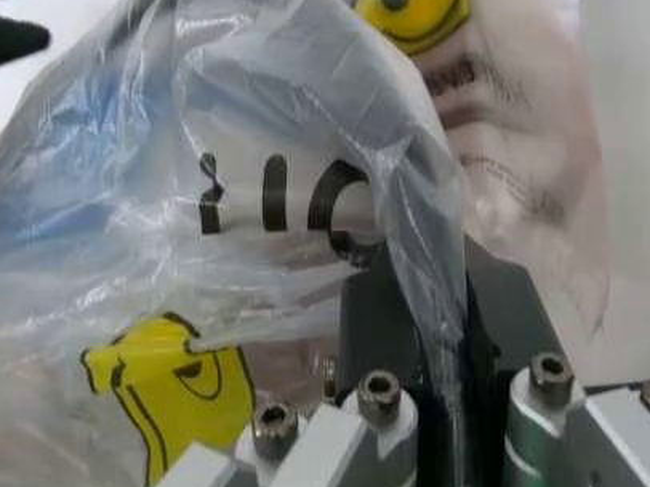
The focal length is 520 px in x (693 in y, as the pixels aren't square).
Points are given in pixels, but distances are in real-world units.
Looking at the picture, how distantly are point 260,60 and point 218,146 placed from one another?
0.072 ft

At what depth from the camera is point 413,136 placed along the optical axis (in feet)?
0.356

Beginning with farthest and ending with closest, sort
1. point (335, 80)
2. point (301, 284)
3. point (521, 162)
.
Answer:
point (521, 162) → point (301, 284) → point (335, 80)

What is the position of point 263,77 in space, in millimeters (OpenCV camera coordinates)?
(-14, -29, 125)

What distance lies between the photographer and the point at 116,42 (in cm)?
15.6

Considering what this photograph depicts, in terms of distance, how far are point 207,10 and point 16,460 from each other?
0.125 meters

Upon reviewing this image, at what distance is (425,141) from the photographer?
10.9 cm

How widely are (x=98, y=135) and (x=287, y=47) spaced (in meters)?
0.071

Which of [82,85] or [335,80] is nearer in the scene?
[335,80]

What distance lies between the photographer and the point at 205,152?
5.53 inches

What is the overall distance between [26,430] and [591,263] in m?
0.295

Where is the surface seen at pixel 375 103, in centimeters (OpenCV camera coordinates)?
(1.1, -2.2, 11.1)

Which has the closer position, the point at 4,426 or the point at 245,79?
the point at 245,79

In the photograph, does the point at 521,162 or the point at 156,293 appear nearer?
the point at 156,293

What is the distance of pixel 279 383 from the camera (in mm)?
146

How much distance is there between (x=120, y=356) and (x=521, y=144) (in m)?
0.280

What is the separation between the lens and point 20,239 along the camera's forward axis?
0.579 feet

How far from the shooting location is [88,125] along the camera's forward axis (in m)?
0.164

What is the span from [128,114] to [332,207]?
0.068 m

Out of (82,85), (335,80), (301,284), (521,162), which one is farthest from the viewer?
(521,162)

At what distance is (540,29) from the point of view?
27.1cm

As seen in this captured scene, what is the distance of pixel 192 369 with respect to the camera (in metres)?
0.149

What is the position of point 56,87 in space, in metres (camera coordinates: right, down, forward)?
(-0.083, -0.037, 0.170)
